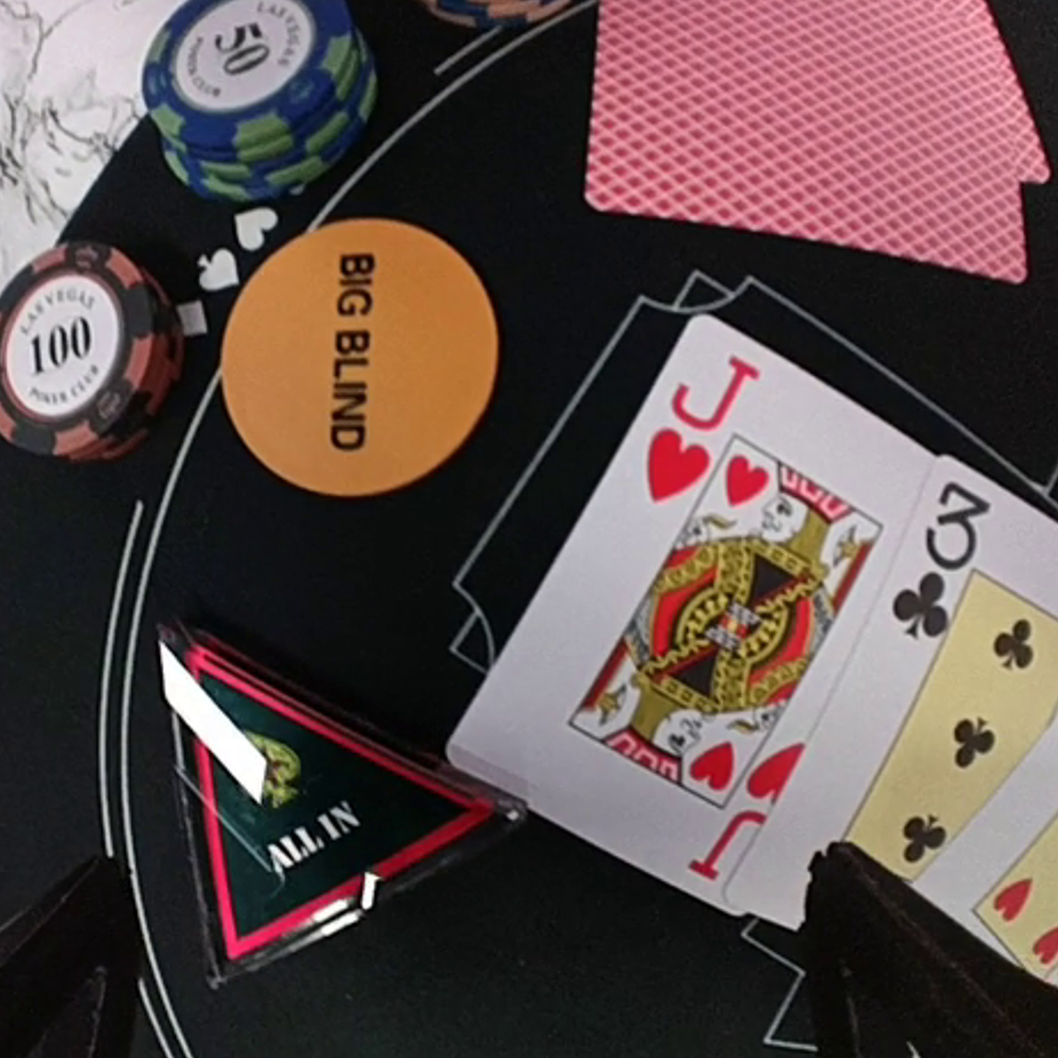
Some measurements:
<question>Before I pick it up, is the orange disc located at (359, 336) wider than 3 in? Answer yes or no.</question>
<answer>no</answer>
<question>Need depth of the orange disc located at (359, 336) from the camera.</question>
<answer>132 mm</answer>
